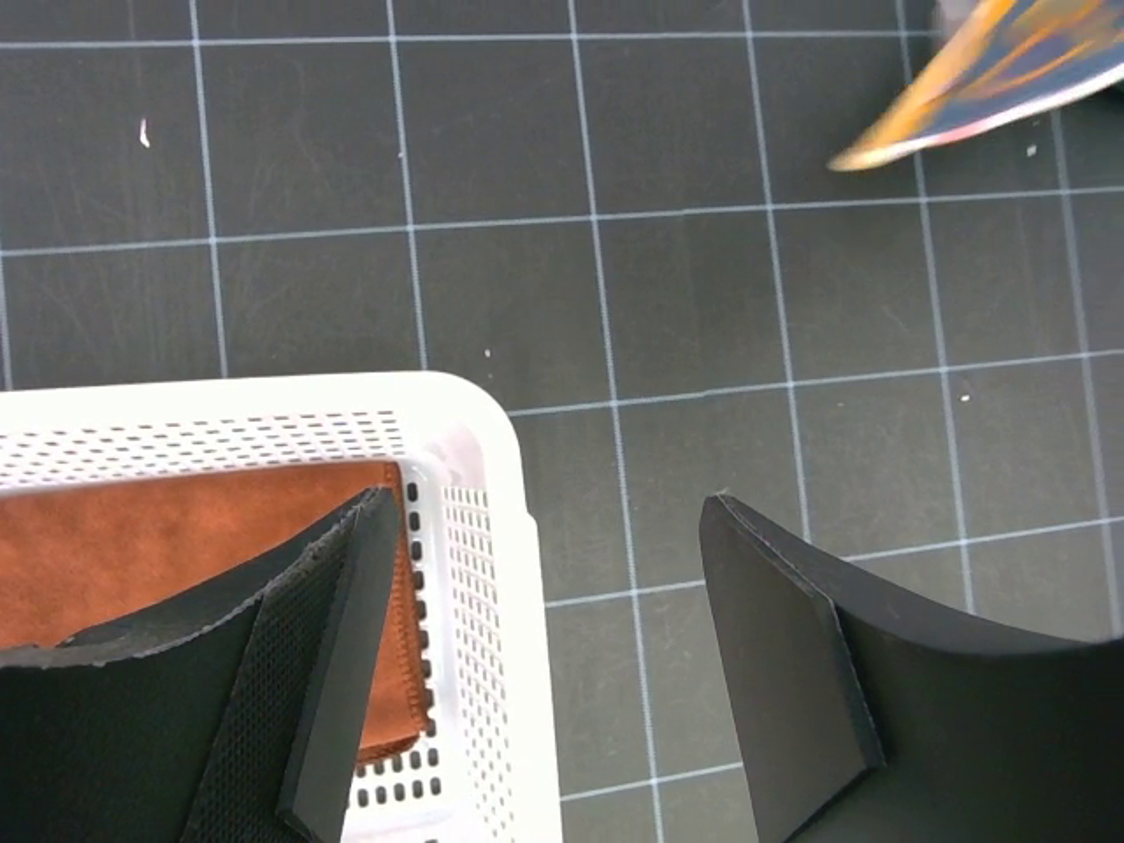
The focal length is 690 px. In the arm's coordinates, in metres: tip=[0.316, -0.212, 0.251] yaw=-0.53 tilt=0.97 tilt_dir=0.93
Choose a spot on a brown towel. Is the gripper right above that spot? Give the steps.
Brown towel: at (83, 562)
Spot straight below the gripper: (500, 499)
Offset right in the image ≈ -0.192 m
Offset up in the image ≈ -0.032 m
Image right, in the arm's axes = (cos(yaw), sin(yaw)) = (cos(-0.53), sin(-0.53)) = (0.863, -0.506)
Image up, in the arm's axes = (-sin(yaw), cos(yaw)) = (0.506, 0.863)
Move = offset right × image right + offset up × image up = -0.192 × (0.863, -0.506) + (-0.032) × (0.506, 0.863) = (-0.182, 0.070) m
Goal = tip + move = (0.316, -0.212) + (-0.182, 0.070) = (0.134, -0.142) m
Distance to move = √((-0.182)² + 0.070²) = 0.195 m
Lined up (within 0.02 m)? 0.195 ≥ 0.02, so no
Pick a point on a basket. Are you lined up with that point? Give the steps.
Basket: at (478, 780)
Spot straight below the gripper: (500, 499)
Offset right in the image ≈ -0.004 m
Offset up in the image ≈ -0.141 m
Image right, in the arm's axes = (cos(yaw), sin(yaw)) = (cos(-0.53), sin(-0.53)) = (0.863, -0.506)
Image up, in the arm's axes = (-sin(yaw), cos(yaw)) = (0.506, 0.863)
Move = offset right × image right + offset up × image up = -0.004 × (0.863, -0.506) + (-0.141) × (0.506, 0.863) = (-0.075, -0.120) m
Goal = tip + move = (0.316, -0.212) + (-0.075, -0.120) = (0.241, -0.332) m
Distance to move = √((-0.075)² + (-0.120)²) = 0.142 m
Lined up (within 0.02 m)? 0.142 ≥ 0.02, so no
